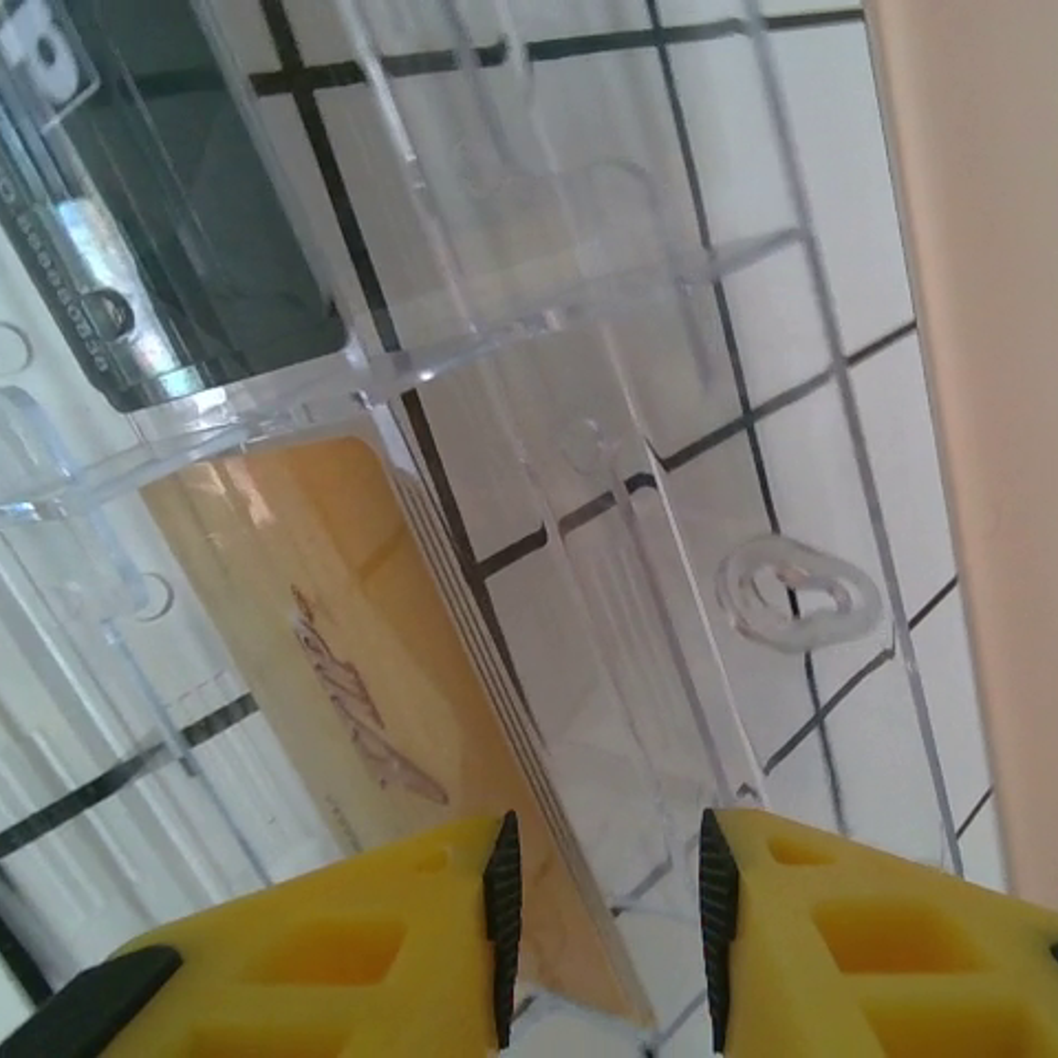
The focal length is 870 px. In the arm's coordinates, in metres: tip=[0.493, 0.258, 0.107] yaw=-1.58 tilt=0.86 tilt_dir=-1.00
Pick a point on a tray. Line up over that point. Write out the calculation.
Tray: at (616, 331)
Spot straight below the gripper: (520, 823)
Offset right in the image ≈ 0.085 m
Offset up in the image ≈ 0.079 m
Image right, in the arm's axes = (cos(yaw), sin(yaw)) = (cos(-1.58), sin(-1.58)) = (-0.009, -1.000)
Image up, in the arm's axes = (-sin(yaw), cos(yaw)) = (1.000, -0.009)
Move = offset right × image right + offset up × image up = 0.085 × (-0.009, -1.000) + 0.079 × (1.000, -0.009) = (0.078, -0.086) m
New position = tip + move = (0.493, 0.258) + (0.078, -0.086) = (0.571, 0.172) m
Length of the move = √(0.078² + (-0.086)²) = 0.116 m
Lined up before moving (within 0.02 m)? 0.116 ≥ 0.02, so no
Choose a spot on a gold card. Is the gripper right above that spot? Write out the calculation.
Gold card: at (329, 640)
Spot straight below the gripper: (520, 823)
Offset right in the image ≈ -0.013 m
Offset up in the image ≈ 0.022 m
Image right, in the arm's axes = (cos(yaw), sin(yaw)) = (cos(-1.58), sin(-1.58)) = (-0.009, -1.000)
Image up, in the arm's axes = (-sin(yaw), cos(yaw)) = (1.000, -0.009)
Move = offset right × image right + offset up × image up = -0.013 × (-0.009, -1.000) + 0.022 × (1.000, -0.009) = (0.022, 0.013) m
New position = tip + move = (0.493, 0.258) + (0.022, 0.013) = (0.515, 0.271) m
Length of the move = √(0.022² + 0.013²) = 0.026 m
Lined up (within 0.02 m)? 0.026 ≥ 0.02, so no
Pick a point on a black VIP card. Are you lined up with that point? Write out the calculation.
Black VIP card: at (175, 199)
Spot straight below the gripper: (520, 823)
Offset right in the image ≈ -0.033 m
Offset up in the image ≈ 0.070 m
Image right, in the arm's axes = (cos(yaw), sin(yaw)) = (cos(-1.58), sin(-1.58)) = (-0.009, -1.000)
Image up, in the arm's axes = (-sin(yaw), cos(yaw)) = (1.000, -0.009)
Move = offset right × image right + offset up × image up = -0.033 × (-0.009, -1.000) + 0.070 × (1.000, -0.009) = (0.070, 0.032) m
New position = tip + move = (0.493, 0.258) + (0.070, 0.032) = (0.563, 0.290) m
Length of the move = √(0.070² + 0.032²) = 0.077 m
Lined up (within 0.02 m)? 0.077 ≥ 0.02, so no
